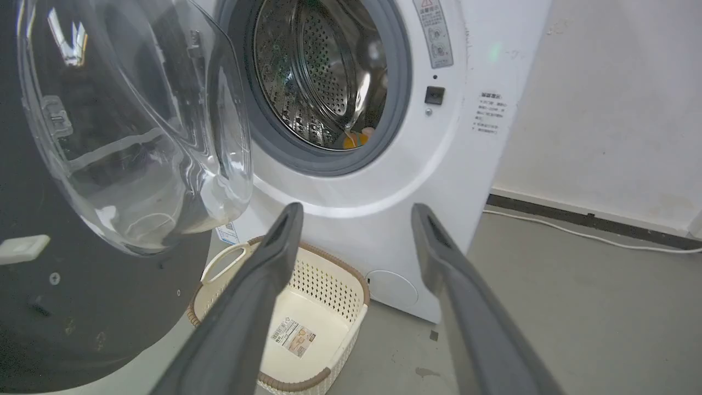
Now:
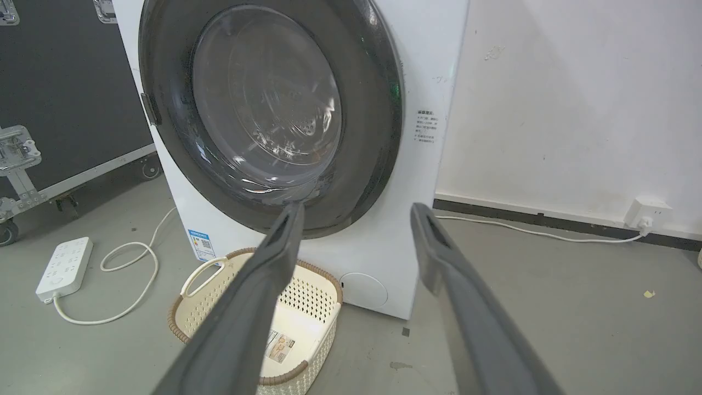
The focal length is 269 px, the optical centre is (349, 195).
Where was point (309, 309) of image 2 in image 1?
[332, 303]
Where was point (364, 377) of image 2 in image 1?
[388, 381]
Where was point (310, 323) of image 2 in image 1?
[333, 319]
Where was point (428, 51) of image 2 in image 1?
[504, 16]
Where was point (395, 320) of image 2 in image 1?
[423, 322]
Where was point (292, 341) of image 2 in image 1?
[312, 335]
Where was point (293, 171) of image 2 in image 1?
[324, 157]
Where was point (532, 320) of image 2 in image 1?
[576, 335]
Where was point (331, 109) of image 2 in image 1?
[371, 87]
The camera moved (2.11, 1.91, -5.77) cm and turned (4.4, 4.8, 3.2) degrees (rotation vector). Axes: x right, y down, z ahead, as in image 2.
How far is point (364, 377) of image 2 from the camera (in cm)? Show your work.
Same point in image 1: (388, 381)
Lens distortion: small
With the camera's turn undone = (388, 381) rotated by (-4.4, -4.8, -3.2) degrees = (378, 409)
Shift in y = 409 - 377 = 32 px
Pixels from centre = 409 - 195 = 214 px
Depth = (focal length * move down - pixels from centre * move ahead) / shift = (269 * 1.91 - 214 * (-5.77)) / 32 = (513.79 - (-1234.78)) / 32 = 1748.57 / 32 = 54.6 cm
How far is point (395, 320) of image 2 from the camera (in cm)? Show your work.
Same point in image 1: (423, 322)
Lens distortion: small
With the camera's turn undone = (423, 322) rotated by (-4.4, -4.8, -3.2) degrees = (409, 341)
Shift in y = 341 - 320 = 21 px
Pixels from centre = 341 - 195 = 146 px
Depth = (focal length * move down - pixels from centre * move ahead) / shift = (269 * 1.91 - 146 * (-5.77)) / 21 = (513.79 - (-842.42)) / 21 = 1356.21 / 21 = 64.6 cm
